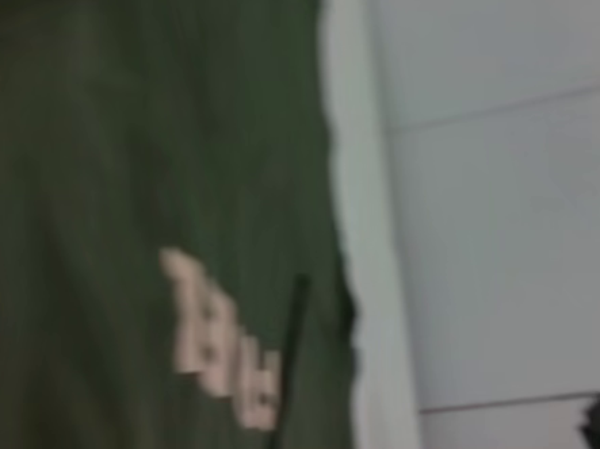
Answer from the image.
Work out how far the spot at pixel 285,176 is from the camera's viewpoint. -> Roughly 56.2 centimeters.
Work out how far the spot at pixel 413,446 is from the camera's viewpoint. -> Roughly 88.2 centimeters.
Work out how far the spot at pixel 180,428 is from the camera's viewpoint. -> Roughly 32.9 centimeters.
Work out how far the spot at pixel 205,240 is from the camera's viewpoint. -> Roughly 39.6 centimeters.
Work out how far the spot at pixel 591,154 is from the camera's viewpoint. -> Roughly 100.6 centimeters.
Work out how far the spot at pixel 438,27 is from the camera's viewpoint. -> Roughly 113.5 centimeters.
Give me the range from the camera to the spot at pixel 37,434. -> Looks like 23.5 centimeters.
